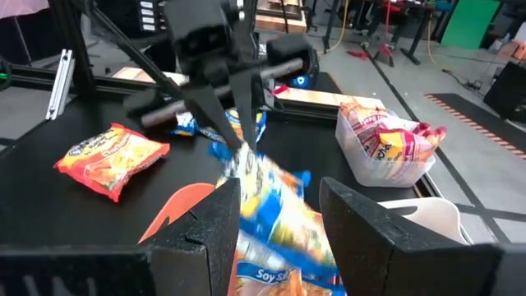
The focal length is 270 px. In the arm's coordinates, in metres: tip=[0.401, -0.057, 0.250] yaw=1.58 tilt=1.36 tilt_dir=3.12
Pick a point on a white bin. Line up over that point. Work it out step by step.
White bin: pixel (376, 173)
Spot straight below the gripper: below the image
Gap right in the image: about 0.214 m
Gap up in the image: about 0.280 m
Image right, in the arm's axes = (cos(yaw), sin(yaw)) = (cos(1.58), sin(1.58)) = (-0.009, 1.000)
Image up, in the arm's axes = (-sin(yaw), cos(yaw)) = (-1.000, -0.009)
Move = gap right * image right + gap up * image up = 0.214 * (-0.009, 1.000) + 0.280 * (-1.000, -0.009) = (-0.282, 0.211) m
Target = tip + move = (0.401, -0.057) + (-0.282, 0.211) = (0.119, 0.154) m
Length of the move = sqrt((-0.282)^2 + 0.211^2) = 0.352 m
Lined up to begin with (within 0.02 m)? 0.352 >= 0.02, so no
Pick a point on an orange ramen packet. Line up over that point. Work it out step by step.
Orange ramen packet: pixel (101, 161)
Spot straight below the gripper: below the image
Gap right in the image: about -0.227 m
Gap up in the image: about 0.243 m
Image right, in the arm's axes = (cos(yaw), sin(yaw)) = (cos(1.58), sin(1.58)) = (-0.009, 1.000)
Image up, in the arm's axes = (-sin(yaw), cos(yaw)) = (-1.000, -0.009)
Move = gap right * image right + gap up * image up = -0.227 * (-0.009, 1.000) + 0.243 * (-1.000, -0.009) = (-0.241, -0.229) m
Target = tip + move = (0.401, -0.057) + (-0.241, -0.229) = (0.160, -0.286) m
Length of the move = sqrt((-0.241)^2 + (-0.229)^2) = 0.332 m
Lined up to begin with (within 0.02 m)? 0.332 >= 0.02, so no
